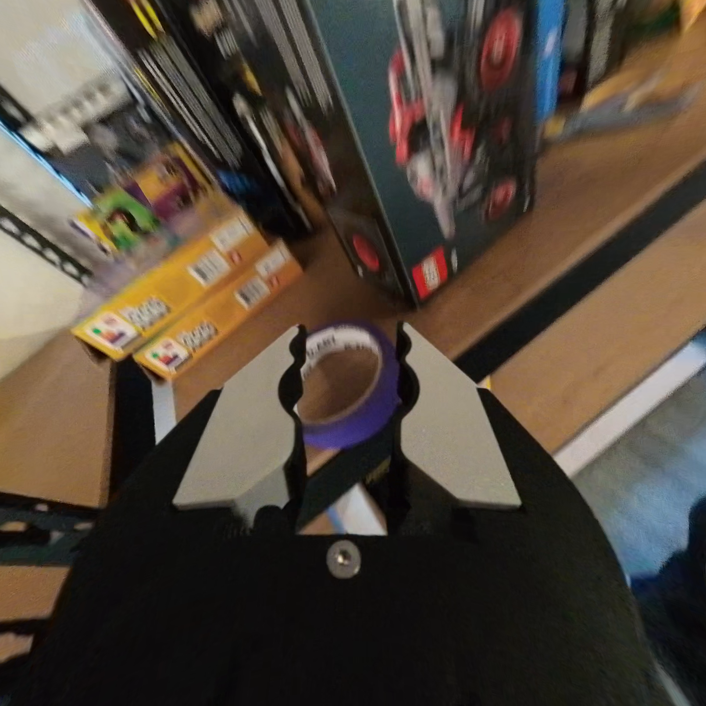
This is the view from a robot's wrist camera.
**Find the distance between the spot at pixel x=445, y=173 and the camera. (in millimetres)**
183 mm

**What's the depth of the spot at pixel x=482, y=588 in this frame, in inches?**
1.8 in

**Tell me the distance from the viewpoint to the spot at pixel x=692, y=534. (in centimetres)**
73.6 cm

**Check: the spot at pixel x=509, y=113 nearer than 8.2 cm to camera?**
No

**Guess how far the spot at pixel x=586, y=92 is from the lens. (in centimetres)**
32.1 cm

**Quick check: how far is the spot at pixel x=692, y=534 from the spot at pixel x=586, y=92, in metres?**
1.029 m

